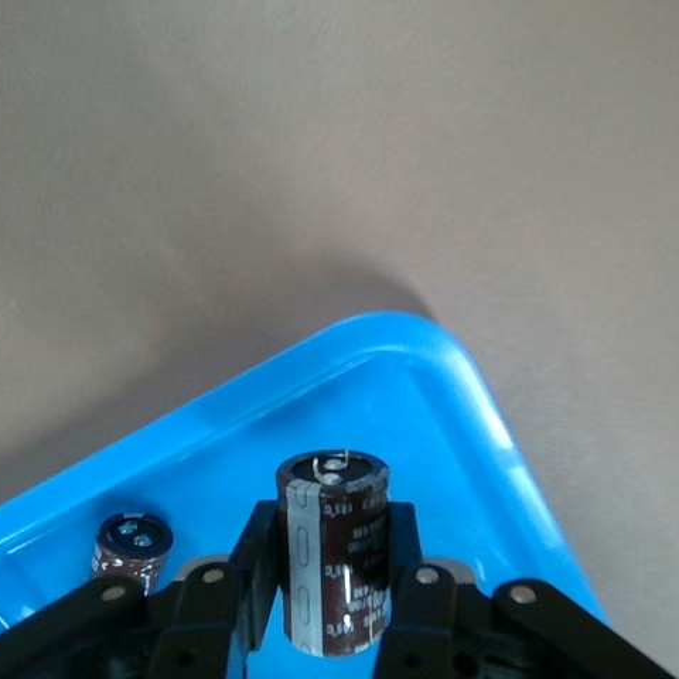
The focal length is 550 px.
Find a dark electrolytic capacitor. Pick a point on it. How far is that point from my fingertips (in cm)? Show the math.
Where the fingertips would meet: at (333, 552), depth ≈ 16.4 cm
Dark electrolytic capacitor: at (132, 541), depth ≈ 21.9 cm
Ahead = object depth − fingertip depth = 21.9 − 16.4 = 5.5 cm
Right of the fingertips ≈ -8.4 cm
Down from the fingertips ≈ 1.6 cm
Total distance = √(ahead² + right² + down²) = √(5.5² + (-8.4)² + 1.6²) = 10.2 cm
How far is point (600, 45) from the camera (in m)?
0.197
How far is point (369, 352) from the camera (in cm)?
19.0
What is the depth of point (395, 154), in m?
0.204
